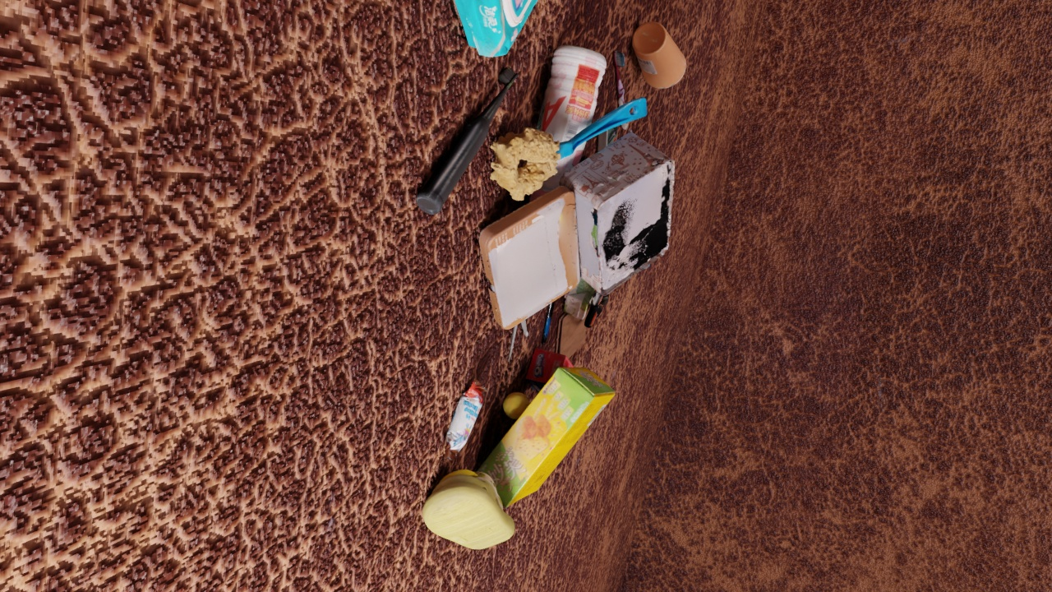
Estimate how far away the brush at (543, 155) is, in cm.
90.2
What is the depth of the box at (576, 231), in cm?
96.0
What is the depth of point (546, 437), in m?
1.089
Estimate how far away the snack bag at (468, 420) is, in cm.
95.1
